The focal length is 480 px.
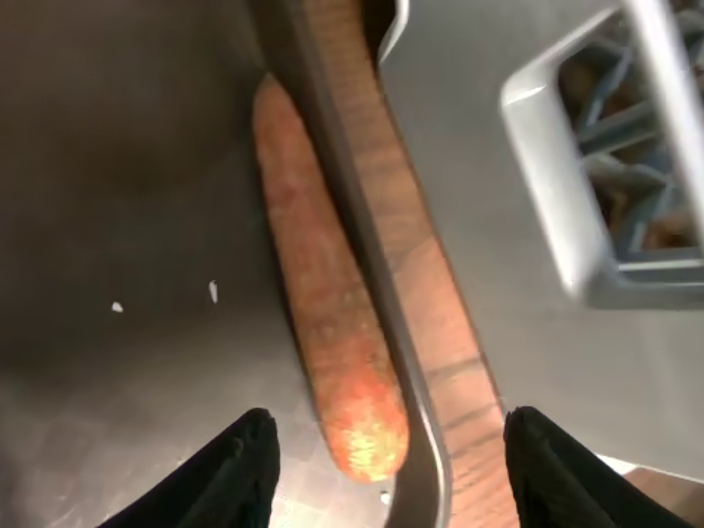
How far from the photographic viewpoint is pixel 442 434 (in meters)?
0.162

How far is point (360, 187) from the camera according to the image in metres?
0.156

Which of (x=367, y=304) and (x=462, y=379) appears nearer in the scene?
(x=367, y=304)

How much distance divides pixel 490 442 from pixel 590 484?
0.127 meters

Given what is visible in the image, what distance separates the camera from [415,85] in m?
0.156

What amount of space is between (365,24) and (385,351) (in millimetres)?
118

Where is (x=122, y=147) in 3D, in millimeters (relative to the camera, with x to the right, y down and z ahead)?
(-70, -36, 150)

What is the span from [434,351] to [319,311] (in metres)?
0.057

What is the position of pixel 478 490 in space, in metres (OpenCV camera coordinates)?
(0.049, 0.087, 0.179)

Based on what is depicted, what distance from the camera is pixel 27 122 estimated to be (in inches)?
5.68

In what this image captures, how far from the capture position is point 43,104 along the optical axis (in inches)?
5.73

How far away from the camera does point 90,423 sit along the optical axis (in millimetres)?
144

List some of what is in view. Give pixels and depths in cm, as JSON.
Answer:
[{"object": "small orange carrot", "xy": [333, 338], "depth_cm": 14.1}, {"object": "dark brown serving tray", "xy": [90, 220], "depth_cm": 14.7}]

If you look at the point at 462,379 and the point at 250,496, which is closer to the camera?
the point at 250,496

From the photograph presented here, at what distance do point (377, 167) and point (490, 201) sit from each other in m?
0.048

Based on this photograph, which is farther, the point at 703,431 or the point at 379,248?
the point at 379,248

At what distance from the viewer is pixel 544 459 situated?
71 millimetres

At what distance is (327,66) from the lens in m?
0.169
